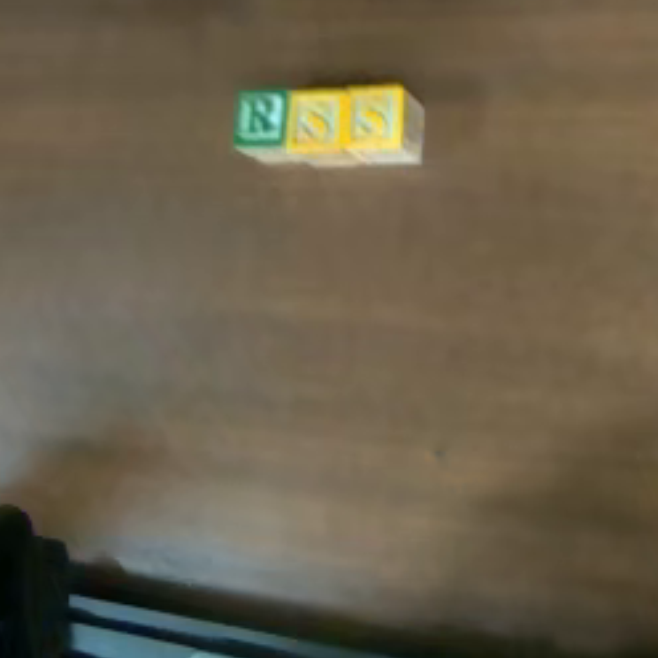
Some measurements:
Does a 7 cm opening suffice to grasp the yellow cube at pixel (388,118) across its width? yes
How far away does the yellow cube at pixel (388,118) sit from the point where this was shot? The distance from the camera to the yellow cube at pixel (388,118) is 41.5 cm.
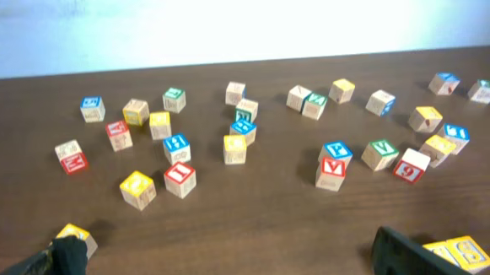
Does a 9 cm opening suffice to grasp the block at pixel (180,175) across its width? yes
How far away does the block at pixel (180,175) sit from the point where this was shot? The distance from the camera to the block at pixel (180,175) is 34.8 cm.
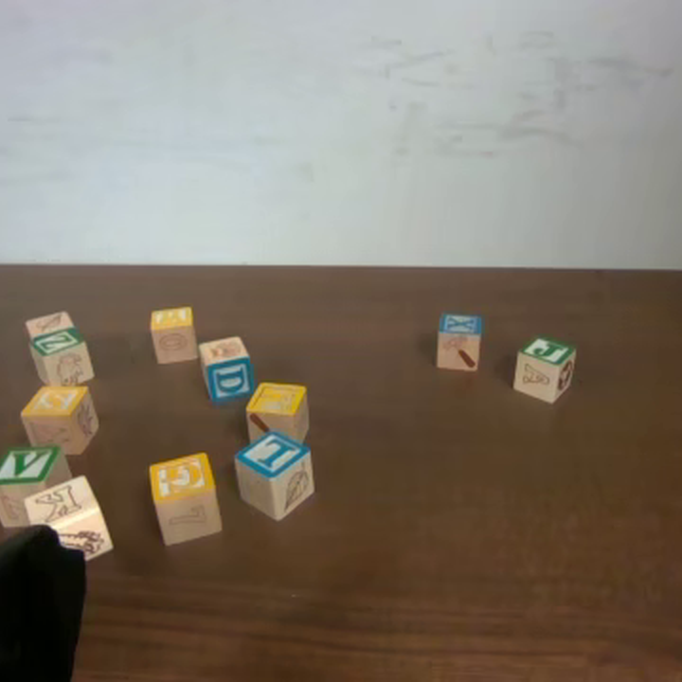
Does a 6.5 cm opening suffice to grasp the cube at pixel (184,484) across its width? yes
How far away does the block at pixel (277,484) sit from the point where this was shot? The distance from the camera to the block at pixel (277,484) is 32.1 cm.
